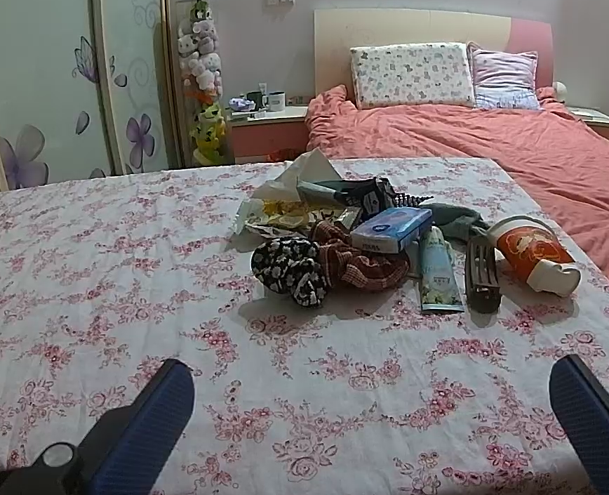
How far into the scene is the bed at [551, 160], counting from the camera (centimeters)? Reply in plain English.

Measured from the camera, the bed at [551, 160] is 145.8cm away.

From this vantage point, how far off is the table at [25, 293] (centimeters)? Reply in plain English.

From the viewpoint of this photo, the table at [25, 293] is 42.0cm away.

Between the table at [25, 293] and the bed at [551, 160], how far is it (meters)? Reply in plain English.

The Euclidean distance from the bed at [551, 160] to the table at [25, 293] measures 1.695m.

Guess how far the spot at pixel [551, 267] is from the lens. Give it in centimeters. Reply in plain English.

From where the picture was taken, the spot at pixel [551, 267] is about 33.6cm away.

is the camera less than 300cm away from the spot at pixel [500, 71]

Yes

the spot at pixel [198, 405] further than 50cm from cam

No

